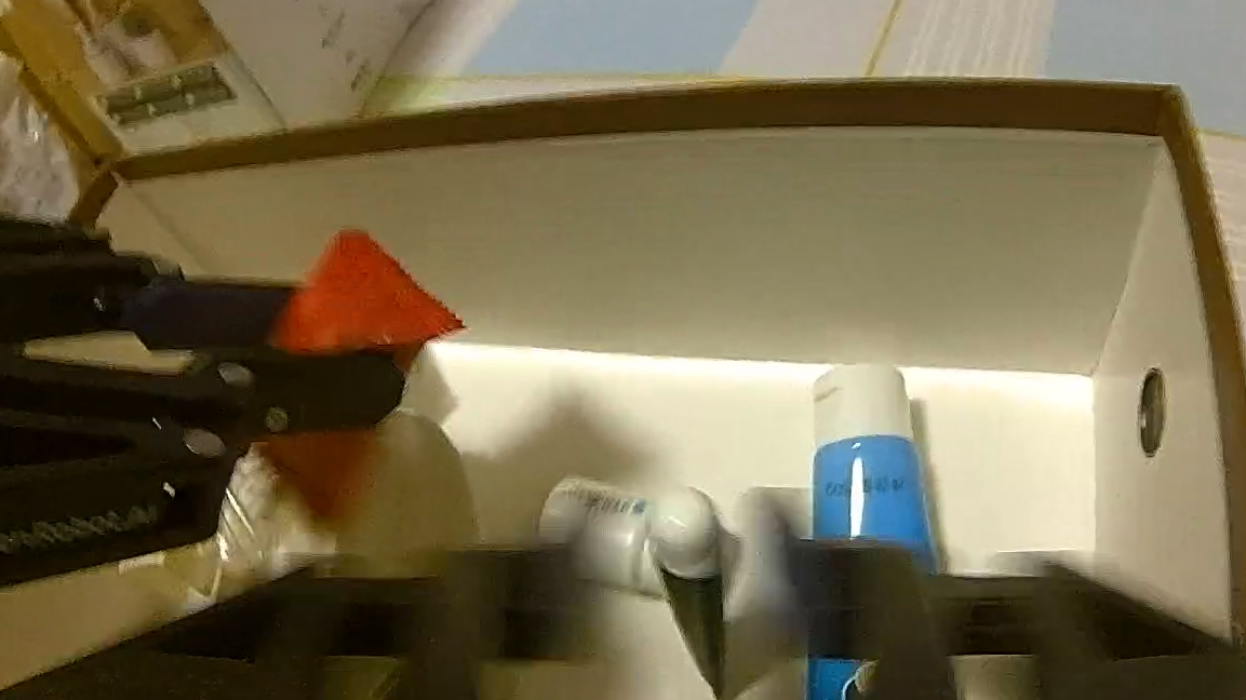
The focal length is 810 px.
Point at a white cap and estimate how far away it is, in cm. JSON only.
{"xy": [859, 402], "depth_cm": 22.0}
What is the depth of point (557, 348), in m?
0.29
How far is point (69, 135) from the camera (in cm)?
91.7
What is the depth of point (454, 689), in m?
0.06
